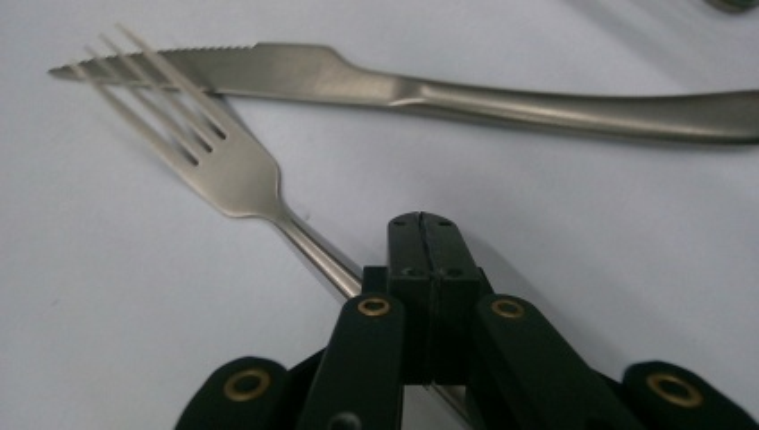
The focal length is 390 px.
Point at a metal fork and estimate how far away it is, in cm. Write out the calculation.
Position in the image: (219, 158)
Endpoints: (200, 195), (253, 137)
Apparent span = sqrt((253 - 200)**2 + (195 - 137)**2) = 79 px
Actual span ~ 2.4 cm
Depth = focal length * actual span / apparent span = 390 * 2.4 / 79 = 11.8 cm
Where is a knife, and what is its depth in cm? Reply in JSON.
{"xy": [272, 70], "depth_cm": 12.7}
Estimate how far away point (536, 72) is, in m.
0.123
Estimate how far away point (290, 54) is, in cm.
12.9
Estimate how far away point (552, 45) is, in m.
0.125
